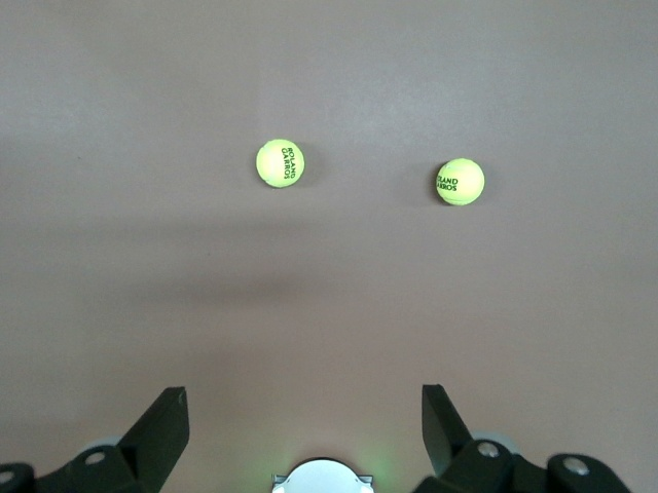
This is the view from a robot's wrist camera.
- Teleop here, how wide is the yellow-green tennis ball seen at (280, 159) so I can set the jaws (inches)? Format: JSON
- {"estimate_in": 2.7}
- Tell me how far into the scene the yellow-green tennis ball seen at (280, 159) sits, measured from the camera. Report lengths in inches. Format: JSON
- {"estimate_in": 22.0}
